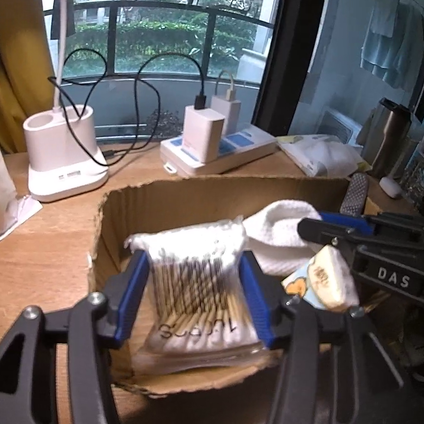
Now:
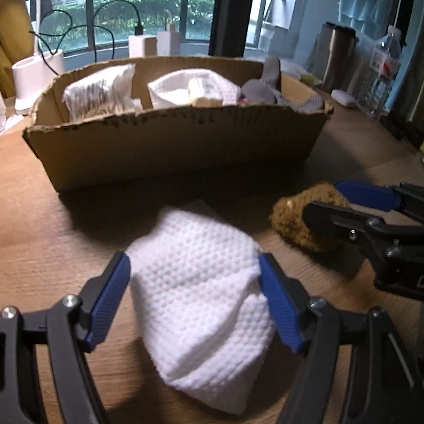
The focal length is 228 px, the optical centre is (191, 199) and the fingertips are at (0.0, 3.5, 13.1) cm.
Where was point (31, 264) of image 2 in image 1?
out of view
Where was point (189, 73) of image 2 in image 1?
[288, 205]
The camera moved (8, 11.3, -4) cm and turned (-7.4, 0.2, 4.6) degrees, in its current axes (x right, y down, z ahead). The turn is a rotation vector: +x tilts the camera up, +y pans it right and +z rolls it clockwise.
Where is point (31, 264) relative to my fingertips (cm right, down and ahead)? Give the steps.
Same point in image 1: out of view, so can't triangulate
Depth by eye ≈ 12.5 cm
Right of the camera ≈ -11.2 cm
Down from the camera ≈ 4.6 cm
From the fingertips = (right, down, depth) - fingertips = (-11.2, 4.6, 12.5) - (0.0, 3.5, 13.1) = (-11.2, 1.1, -0.6) cm
Between the fingers? no
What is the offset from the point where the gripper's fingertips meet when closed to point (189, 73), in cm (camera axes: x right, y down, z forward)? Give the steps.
Same point in image 1: (288, 205)
Lens distortion: too large to triangulate
Depth by eye ≈ 21.7 cm
Right of the camera ≈ -0.2 cm
Down from the camera ≈ -13.5 cm
From the fingertips = (right, down, depth) - fingertips = (-0.2, -13.5, 21.7) - (0.0, 3.5, 13.1) = (-0.2, -17.0, 8.6) cm
Between the fingers? no
